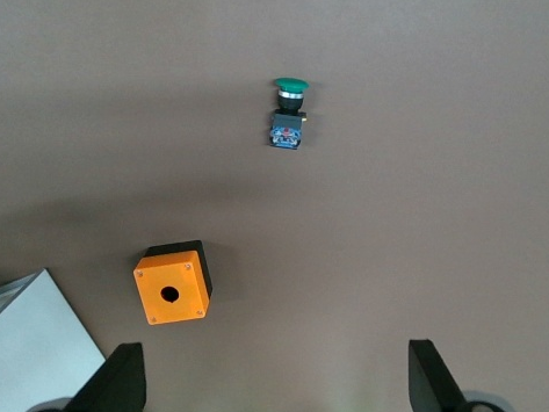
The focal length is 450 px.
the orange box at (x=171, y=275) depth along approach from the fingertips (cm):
36
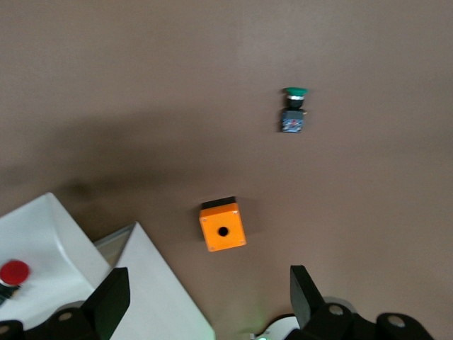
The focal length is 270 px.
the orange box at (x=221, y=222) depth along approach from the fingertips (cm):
34
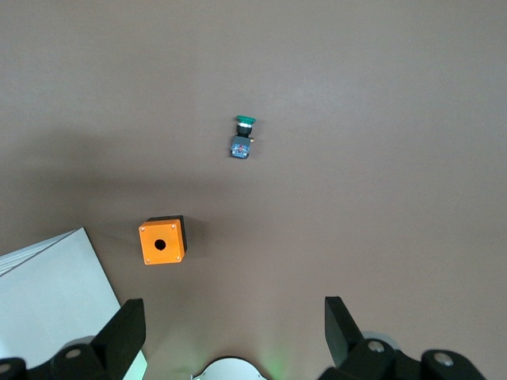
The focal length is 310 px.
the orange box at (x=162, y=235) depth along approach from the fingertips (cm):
41
